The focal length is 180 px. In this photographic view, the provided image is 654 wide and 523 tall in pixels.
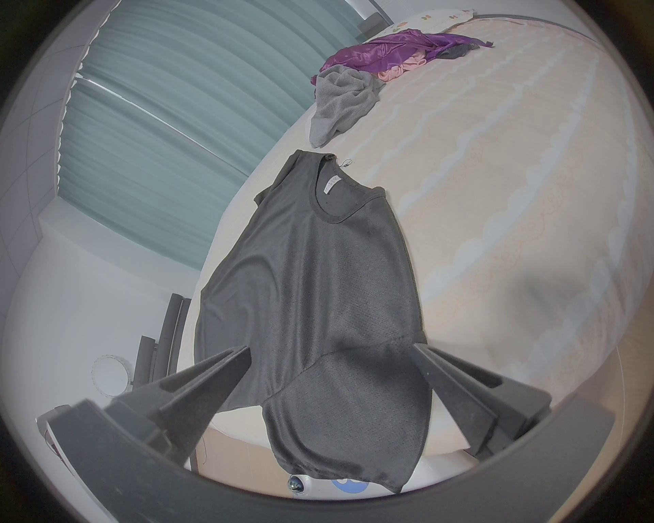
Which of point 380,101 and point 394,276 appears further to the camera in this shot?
point 380,101

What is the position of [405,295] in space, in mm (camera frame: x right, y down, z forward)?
(53, 23, 113)

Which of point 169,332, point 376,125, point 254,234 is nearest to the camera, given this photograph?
point 376,125

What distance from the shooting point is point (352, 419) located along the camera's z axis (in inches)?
3.75

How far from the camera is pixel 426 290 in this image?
4.38 inches

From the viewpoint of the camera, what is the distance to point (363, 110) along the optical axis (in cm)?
28.2

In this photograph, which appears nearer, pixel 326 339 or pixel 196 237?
pixel 326 339

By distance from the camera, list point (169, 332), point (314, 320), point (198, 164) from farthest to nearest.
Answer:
point (169, 332) → point (198, 164) → point (314, 320)

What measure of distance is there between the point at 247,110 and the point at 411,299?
5.486 ft

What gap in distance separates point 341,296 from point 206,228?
7.275ft

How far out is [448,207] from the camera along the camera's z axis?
0.121 meters

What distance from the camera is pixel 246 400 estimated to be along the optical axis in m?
0.181

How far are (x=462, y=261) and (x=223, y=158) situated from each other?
180.1 cm

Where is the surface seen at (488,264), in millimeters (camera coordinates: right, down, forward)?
(103, 2, 88)

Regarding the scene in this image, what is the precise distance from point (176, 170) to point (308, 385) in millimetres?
2024

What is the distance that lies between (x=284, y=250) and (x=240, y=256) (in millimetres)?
204

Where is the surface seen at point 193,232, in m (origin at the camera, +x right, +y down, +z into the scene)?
(-1.600, -0.350, 1.792)

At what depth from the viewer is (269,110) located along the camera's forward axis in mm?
1086

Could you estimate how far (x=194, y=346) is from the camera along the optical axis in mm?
430

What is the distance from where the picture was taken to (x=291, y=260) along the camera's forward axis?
0.235m

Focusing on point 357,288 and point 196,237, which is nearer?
point 357,288

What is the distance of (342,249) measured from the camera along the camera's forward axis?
177 mm

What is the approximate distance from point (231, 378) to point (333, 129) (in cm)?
41.6
